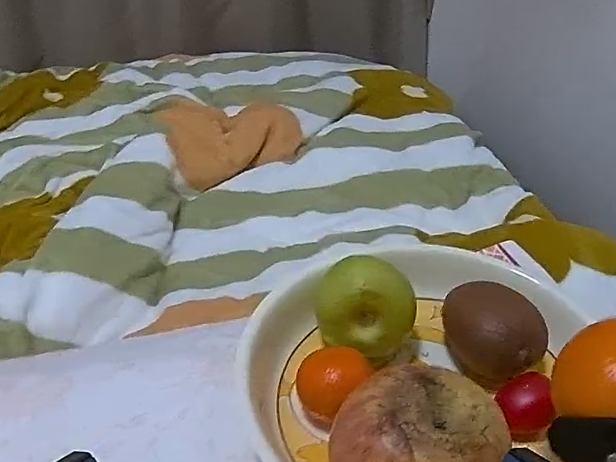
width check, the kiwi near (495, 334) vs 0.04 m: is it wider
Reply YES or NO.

YES.

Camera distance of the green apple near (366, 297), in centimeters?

29.9

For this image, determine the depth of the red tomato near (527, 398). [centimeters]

28.2

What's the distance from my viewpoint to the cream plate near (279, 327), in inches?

12.4

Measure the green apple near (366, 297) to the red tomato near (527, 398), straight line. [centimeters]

9.3

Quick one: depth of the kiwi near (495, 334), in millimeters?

298

